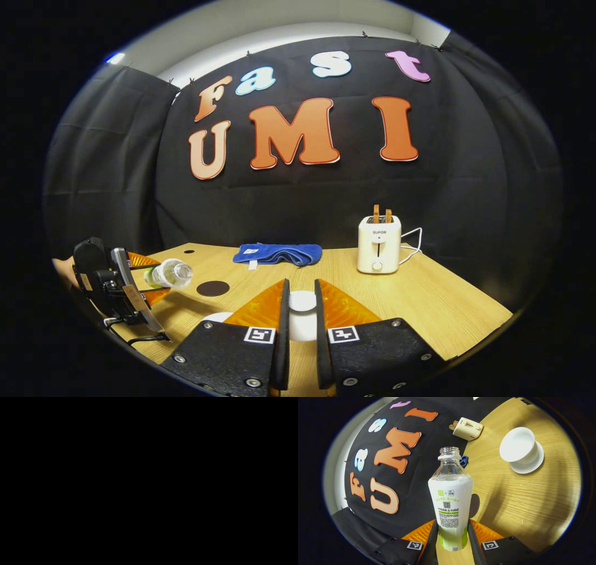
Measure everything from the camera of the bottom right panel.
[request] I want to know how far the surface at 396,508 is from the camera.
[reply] about 23.1 inches
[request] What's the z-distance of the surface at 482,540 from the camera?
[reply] about 2.7 inches
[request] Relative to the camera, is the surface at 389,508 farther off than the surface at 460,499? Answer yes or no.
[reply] yes
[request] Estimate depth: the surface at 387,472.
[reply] about 21.3 inches
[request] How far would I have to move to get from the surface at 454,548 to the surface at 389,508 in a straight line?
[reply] about 27.2 inches
